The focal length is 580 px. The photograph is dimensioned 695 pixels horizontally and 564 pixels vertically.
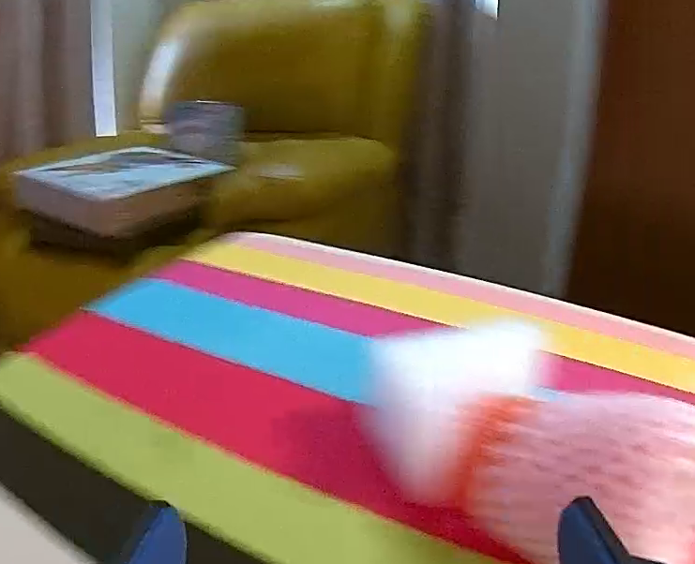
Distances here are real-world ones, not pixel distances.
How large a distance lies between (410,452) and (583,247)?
0.50m

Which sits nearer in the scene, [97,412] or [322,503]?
[322,503]

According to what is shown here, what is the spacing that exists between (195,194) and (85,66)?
67.4cm

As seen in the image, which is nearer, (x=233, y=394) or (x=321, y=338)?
(x=233, y=394)

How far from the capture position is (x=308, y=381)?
32.1cm

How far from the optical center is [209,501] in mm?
237

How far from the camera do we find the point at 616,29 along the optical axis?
54.5cm

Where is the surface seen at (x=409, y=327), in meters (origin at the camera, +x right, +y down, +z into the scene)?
(0.041, 0.030, 0.378)

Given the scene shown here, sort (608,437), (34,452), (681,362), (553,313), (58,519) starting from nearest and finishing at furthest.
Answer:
(608,437) < (58,519) < (34,452) < (681,362) < (553,313)

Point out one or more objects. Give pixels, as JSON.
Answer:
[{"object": "pink net", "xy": [610, 484]}]

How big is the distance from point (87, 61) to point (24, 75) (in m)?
0.20

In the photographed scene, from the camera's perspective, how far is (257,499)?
0.24 metres

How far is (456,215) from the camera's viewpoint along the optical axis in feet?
5.75

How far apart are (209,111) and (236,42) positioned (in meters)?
0.30

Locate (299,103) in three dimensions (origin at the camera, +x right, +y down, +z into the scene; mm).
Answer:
(-127, -473, 1474)

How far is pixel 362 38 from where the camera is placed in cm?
142.7

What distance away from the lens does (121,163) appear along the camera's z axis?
1211mm

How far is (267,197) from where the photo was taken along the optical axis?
97.8 cm
